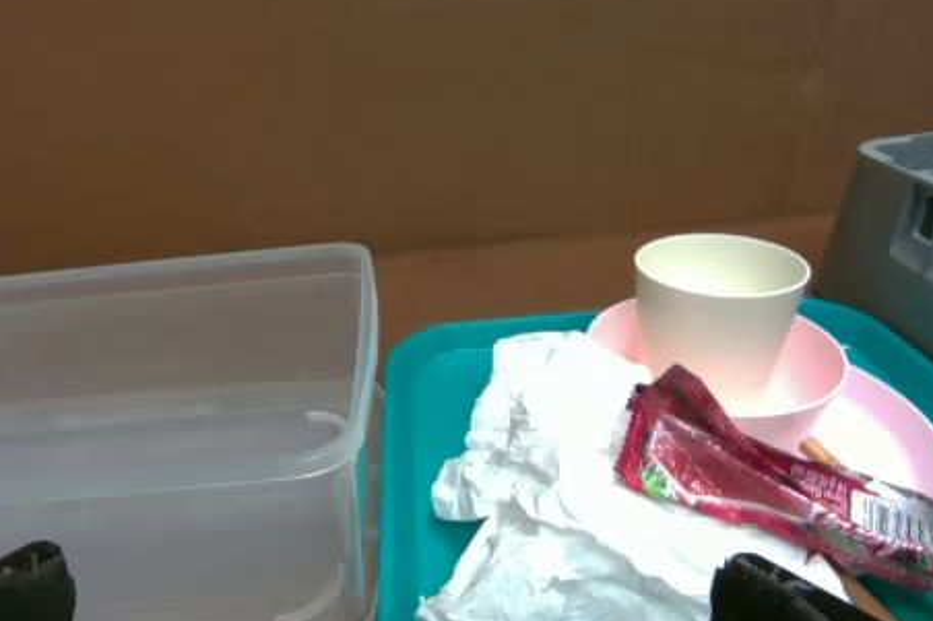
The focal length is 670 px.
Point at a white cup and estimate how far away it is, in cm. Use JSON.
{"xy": [704, 300], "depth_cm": 29.8}
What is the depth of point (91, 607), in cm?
26.2
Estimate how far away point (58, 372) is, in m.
0.401
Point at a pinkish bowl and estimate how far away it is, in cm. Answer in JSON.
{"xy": [777, 419], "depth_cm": 28.9}
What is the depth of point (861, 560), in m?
0.237
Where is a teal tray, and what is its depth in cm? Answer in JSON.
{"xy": [438, 370], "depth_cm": 43.1}
